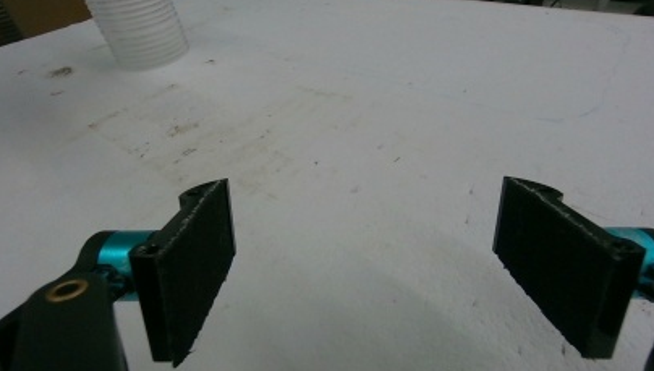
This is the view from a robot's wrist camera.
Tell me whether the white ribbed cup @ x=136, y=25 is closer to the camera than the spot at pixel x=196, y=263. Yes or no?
No.
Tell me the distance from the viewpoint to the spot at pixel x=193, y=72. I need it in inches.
I'd say 12.2 inches.
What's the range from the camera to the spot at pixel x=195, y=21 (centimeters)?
The depth is 42.6 centimeters.
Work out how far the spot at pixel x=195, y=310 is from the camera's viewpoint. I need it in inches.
It's 3.0 inches away.
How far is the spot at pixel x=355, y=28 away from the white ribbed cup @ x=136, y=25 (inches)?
Around 7.9 inches, point to point.
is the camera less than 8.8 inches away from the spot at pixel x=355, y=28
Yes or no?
No.
